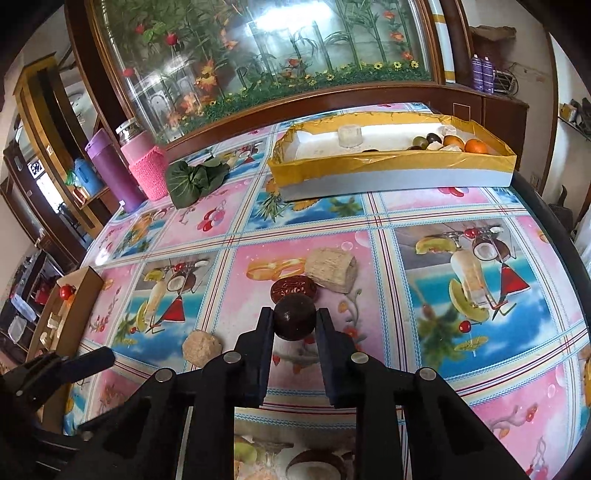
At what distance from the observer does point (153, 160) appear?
1.182ft

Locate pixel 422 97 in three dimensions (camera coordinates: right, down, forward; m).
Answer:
(0.676, -0.821, 0.823)

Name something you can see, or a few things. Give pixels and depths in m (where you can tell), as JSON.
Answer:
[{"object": "wrinkled red date", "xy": [293, 288]}, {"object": "yellow-edged box", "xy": [392, 168], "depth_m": 0.191}, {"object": "tabletop", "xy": [405, 206], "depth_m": 0.196}, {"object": "pale rough block", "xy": [332, 268], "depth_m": 0.145}, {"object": "small dark round fruit", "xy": [294, 321], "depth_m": 0.111}]

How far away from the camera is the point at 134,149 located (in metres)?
0.33

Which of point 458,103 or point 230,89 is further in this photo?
point 230,89

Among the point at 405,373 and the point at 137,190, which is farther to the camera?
the point at 137,190

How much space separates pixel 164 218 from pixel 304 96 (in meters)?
0.98

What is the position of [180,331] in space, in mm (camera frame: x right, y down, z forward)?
(-97, 66, 172)

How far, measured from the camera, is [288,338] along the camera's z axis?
0.12 metres

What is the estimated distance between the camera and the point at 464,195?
0.599 feet

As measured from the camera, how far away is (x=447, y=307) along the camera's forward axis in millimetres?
123

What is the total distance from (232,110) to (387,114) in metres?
1.07

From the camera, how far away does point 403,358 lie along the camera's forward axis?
0.11m

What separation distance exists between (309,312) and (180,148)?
56.33 inches

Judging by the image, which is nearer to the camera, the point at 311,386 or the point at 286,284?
the point at 311,386

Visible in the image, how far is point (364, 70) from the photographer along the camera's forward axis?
0.84m

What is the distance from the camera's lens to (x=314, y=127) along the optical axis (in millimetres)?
335
